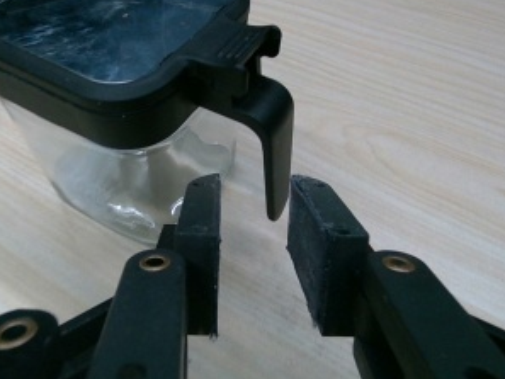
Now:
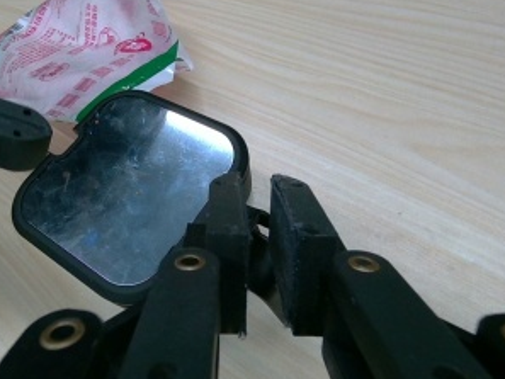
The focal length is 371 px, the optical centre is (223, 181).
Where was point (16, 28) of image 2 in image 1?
out of view
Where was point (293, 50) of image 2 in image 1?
hidden
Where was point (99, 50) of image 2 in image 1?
out of view
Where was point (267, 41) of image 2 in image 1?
hidden
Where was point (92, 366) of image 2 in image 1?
on the gripper
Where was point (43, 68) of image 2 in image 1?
out of view
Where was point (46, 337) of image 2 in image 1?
on the gripper
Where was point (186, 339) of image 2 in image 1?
on the gripper
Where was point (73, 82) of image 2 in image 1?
out of view
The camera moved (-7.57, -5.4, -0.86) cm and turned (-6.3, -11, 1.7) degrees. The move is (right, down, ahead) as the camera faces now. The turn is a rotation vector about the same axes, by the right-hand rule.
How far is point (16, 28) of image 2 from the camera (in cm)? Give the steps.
Match in image 1: out of view, so can't triangulate
Depth ≈ 29.9 cm
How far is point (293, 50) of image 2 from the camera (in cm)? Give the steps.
Match in image 1: hidden, so can't triangulate
Depth ≈ 27.9 cm
